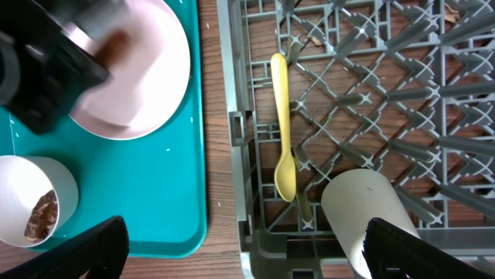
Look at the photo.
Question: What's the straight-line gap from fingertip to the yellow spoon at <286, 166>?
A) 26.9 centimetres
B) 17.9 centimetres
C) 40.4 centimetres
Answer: B

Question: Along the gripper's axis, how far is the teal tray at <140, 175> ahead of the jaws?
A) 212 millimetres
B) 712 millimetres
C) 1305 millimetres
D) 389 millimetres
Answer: A

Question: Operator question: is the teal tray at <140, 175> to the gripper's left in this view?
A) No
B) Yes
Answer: B

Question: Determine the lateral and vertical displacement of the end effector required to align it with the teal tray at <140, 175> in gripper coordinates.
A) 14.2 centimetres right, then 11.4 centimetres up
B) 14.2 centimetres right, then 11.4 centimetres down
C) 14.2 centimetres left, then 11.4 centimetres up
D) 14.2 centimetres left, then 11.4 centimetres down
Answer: D

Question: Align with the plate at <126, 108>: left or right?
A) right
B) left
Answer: B

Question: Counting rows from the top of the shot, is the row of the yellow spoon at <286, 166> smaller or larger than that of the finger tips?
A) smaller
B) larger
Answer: A

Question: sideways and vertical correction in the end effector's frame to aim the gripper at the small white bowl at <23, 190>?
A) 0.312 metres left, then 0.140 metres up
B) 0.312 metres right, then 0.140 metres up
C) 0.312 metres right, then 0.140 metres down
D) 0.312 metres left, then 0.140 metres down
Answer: D

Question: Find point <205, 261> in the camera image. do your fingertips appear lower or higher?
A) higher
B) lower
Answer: A

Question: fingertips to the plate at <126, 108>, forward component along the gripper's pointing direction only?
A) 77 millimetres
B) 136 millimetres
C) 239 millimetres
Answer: C

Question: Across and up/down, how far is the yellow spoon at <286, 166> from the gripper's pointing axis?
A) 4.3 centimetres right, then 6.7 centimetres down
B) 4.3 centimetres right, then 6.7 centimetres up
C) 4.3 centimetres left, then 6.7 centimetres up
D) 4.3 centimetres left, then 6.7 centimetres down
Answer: A

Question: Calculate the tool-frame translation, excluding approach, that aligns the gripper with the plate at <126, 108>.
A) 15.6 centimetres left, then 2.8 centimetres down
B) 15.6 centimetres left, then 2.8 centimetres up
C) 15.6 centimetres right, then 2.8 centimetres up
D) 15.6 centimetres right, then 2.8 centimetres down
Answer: A

